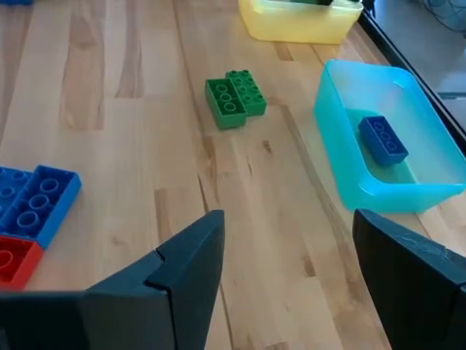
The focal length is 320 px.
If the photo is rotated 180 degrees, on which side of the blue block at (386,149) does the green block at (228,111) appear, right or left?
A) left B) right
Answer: B
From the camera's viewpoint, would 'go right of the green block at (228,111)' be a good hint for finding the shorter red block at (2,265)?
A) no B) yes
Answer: A
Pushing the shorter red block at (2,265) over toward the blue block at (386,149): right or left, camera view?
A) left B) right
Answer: B
